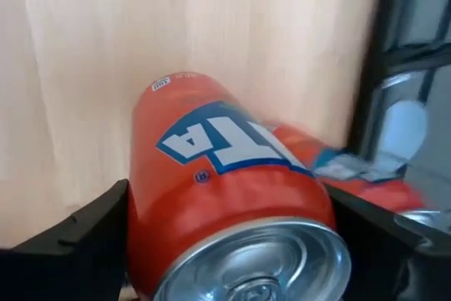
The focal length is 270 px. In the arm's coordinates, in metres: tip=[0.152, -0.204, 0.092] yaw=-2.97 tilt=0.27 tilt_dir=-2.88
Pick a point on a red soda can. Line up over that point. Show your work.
Red soda can: at (234, 239)
Spot straight below the gripper: (222, 197)
Gap right in the image ≈ -0.011 m, after correcting for the viewing angle (in raw pixels, the point is right of the landing spot)
Gap up in the image ≈ 0.009 m, after correcting for the viewing angle (in raw pixels, the point is below the landing spot)
Image right, in the arm's axes = (cos(yaw), sin(yaw)) = (cos(-2.97), sin(-2.97)) = (-0.985, -0.171)
Image up, in the arm's axes = (-sin(yaw), cos(yaw)) = (0.171, -0.985)
Move = gap right * image right + gap up * image up = -0.011 * (-0.985, -0.171) + 0.009 * (0.171, -0.985) = (0.012, -0.007) m
Goal = tip + move = (0.152, -0.204) + (0.012, -0.007) = (0.164, -0.211) m
Distance to move = sqrt(0.012^2 + (-0.007)^2) = 0.014 m
Lined up before moving (within 0.02 m)? 0.014 < 0.02, so yes
